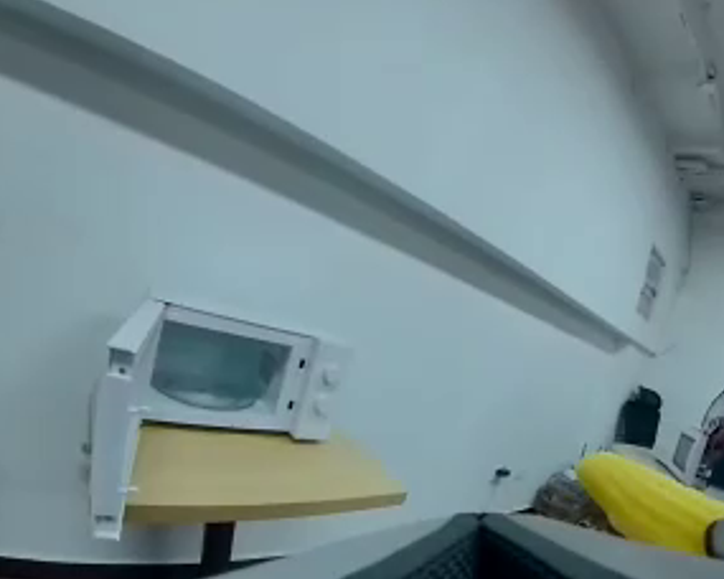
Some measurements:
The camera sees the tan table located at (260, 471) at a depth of 0.72 m.
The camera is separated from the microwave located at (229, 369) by 1.09 m.
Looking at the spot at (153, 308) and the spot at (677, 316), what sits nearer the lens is the spot at (153, 308).
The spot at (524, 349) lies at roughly 1.94 m from the camera.
